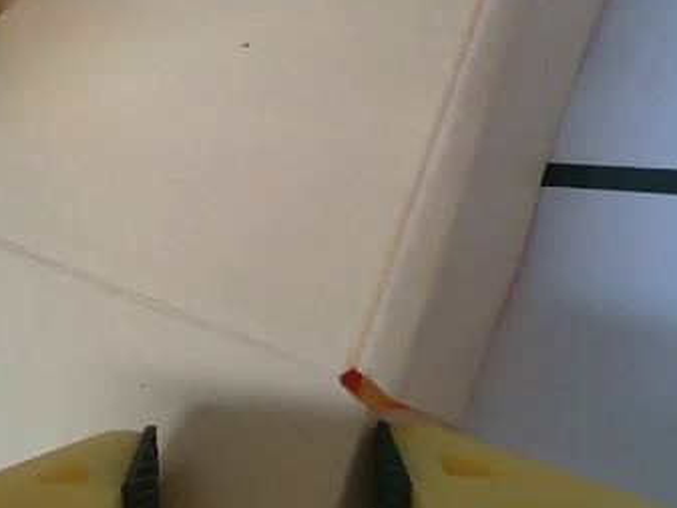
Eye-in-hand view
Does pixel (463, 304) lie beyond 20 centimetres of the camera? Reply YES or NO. NO.
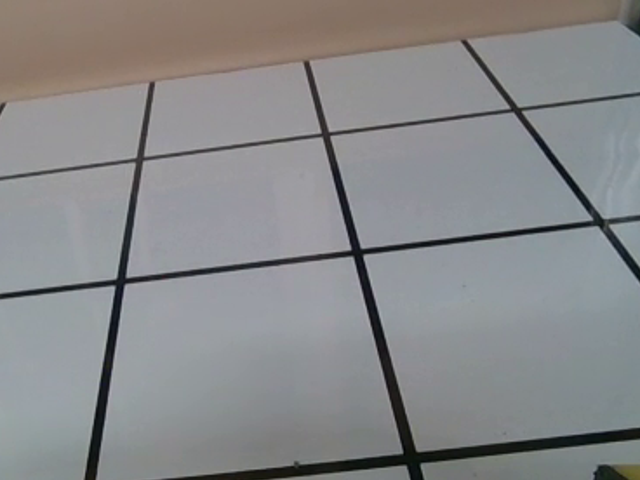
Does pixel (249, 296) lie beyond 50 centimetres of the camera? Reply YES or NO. NO.
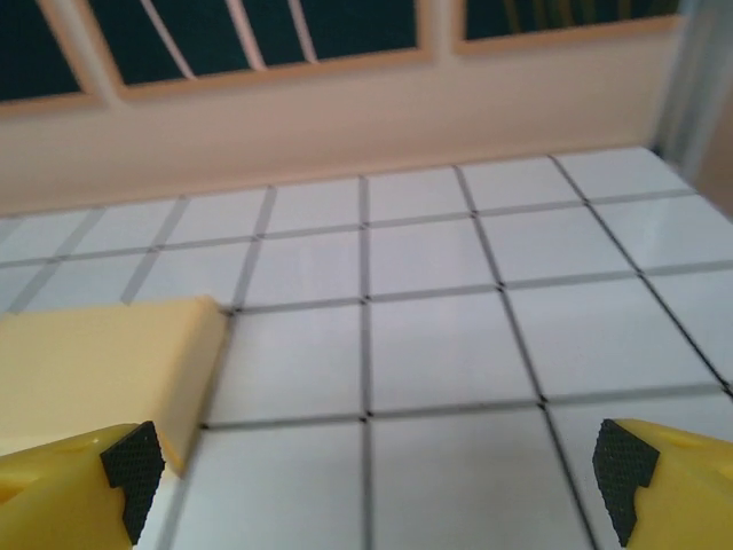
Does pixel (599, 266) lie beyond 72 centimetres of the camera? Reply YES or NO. NO.
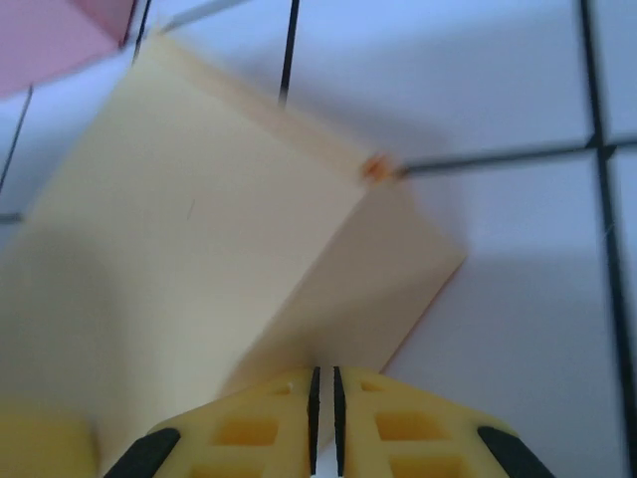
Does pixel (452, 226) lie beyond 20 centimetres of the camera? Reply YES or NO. NO.
